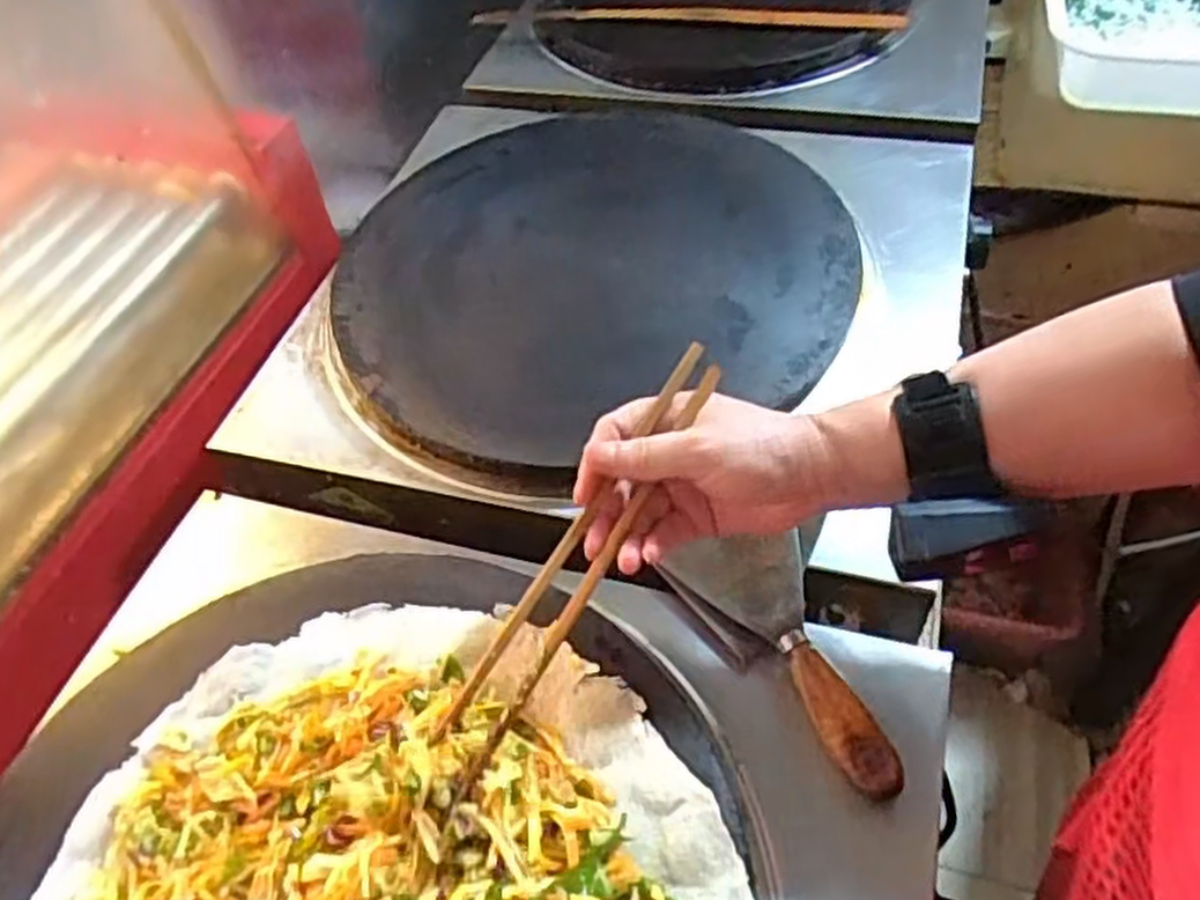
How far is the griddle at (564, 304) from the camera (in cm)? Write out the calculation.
Endpoints: (329, 301), (859, 301)
Physical size ≈ 40.7 cm
Apparent size = 859 - 329 = 530 px
Focal length ≈ 900 px
Distance from the camera = focal length * physical size / apparent size = 900 * 40.7 / 530 = 69.1 cm
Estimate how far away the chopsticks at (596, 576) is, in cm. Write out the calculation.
Endpoints: (721, 370), (452, 799)
Physical size ≈ 25.4 cm
Apparent size = sqrt((721 - 452)^2 + (799 - 370)^2) = 506 px
Distance from the camera = focal length * physical size / apparent size = 900 * 25.4 / 506 = 45.2 cm
